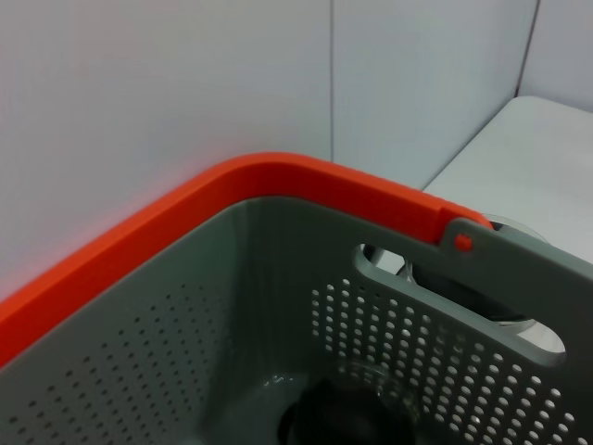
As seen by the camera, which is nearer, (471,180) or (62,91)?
(62,91)

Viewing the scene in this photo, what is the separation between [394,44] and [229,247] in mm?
197

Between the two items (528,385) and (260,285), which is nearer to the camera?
(528,385)

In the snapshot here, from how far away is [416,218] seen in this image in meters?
0.28

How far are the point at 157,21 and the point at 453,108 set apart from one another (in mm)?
376

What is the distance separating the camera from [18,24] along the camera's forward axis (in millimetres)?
197

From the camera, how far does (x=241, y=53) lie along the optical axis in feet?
0.94

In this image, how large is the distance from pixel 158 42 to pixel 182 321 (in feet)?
0.50

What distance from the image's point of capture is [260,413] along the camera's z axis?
1.306ft

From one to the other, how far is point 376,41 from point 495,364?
221 mm

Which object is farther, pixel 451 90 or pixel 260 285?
pixel 451 90

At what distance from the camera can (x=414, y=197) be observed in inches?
10.76

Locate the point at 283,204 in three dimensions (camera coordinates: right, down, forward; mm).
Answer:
(-4, -12, 313)

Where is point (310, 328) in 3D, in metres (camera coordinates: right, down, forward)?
(0.014, 0.068, 0.377)

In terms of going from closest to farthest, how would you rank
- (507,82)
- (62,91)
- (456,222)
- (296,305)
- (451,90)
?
(62,91) → (456,222) → (296,305) → (451,90) → (507,82)

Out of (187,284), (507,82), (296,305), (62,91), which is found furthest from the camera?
(507,82)

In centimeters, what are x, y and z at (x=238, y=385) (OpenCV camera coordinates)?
(-3.6, 11.1, 39.6)

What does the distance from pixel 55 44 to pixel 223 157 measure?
11.3 cm

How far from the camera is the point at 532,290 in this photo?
0.830 feet

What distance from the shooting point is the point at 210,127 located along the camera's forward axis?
0.29 metres

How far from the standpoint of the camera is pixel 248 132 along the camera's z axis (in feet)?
1.03

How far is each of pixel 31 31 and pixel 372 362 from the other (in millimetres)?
257

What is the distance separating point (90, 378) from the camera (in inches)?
11.18
